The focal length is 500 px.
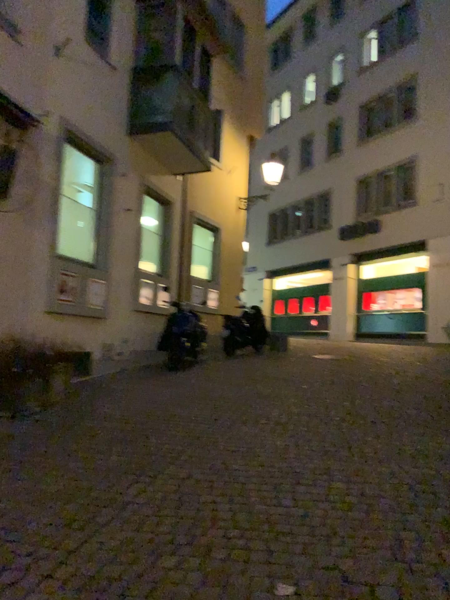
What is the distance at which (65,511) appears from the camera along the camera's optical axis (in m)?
2.89

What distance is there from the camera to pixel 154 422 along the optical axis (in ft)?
16.1

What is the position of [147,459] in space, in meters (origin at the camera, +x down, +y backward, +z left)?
(1.27, -3.82, 0.59)

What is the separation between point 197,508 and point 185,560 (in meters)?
0.59

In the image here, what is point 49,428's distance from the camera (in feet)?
14.6

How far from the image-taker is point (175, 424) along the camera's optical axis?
486cm

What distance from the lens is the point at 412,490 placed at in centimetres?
316

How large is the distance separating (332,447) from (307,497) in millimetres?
1041

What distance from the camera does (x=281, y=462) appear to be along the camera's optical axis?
3.75 m

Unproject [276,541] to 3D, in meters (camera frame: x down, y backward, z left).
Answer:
(1.25, -2.52, -0.27)

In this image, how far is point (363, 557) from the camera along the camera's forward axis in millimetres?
2354

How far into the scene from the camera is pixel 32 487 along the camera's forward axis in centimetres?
319

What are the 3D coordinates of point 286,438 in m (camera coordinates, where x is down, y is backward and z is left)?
(1.26, -4.36, -0.54)

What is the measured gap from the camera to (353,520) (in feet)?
8.99
